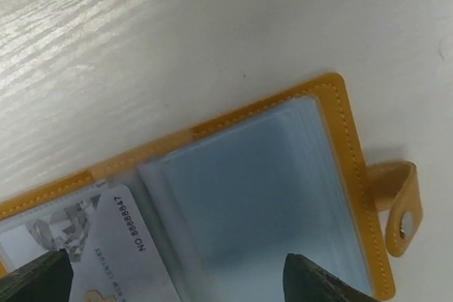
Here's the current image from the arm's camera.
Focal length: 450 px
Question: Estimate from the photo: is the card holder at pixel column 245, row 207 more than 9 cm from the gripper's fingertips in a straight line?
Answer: no

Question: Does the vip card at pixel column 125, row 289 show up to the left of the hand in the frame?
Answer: yes

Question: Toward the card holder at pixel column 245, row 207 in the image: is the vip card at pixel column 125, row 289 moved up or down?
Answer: up

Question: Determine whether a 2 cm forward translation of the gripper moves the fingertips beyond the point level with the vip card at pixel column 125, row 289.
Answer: yes

